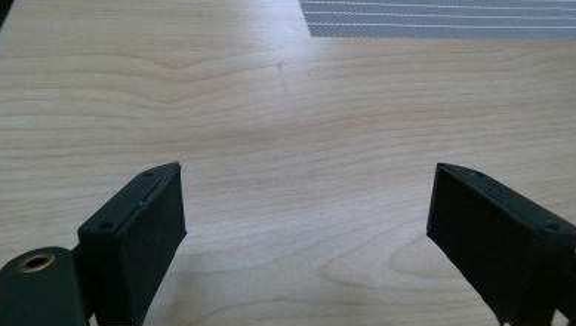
Let me know whether point x=58, y=125 is farther from the camera than 40cm. Yes or no? No.
What is the depth value of the mat at pixel x=444, y=11 in cm? Use a full sentence. The mat at pixel x=444, y=11 has a depth from the camera of 24.5cm.
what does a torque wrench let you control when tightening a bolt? How much torque is applied
Tell me the distance from the camera to point x=200, y=228. (in cm) Use a full sentence. Point x=200, y=228 is at a depth of 12.8cm.
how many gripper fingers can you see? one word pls Two
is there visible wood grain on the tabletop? Yes, there is.
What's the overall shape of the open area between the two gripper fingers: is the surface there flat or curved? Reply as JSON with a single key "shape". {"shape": "flat"}
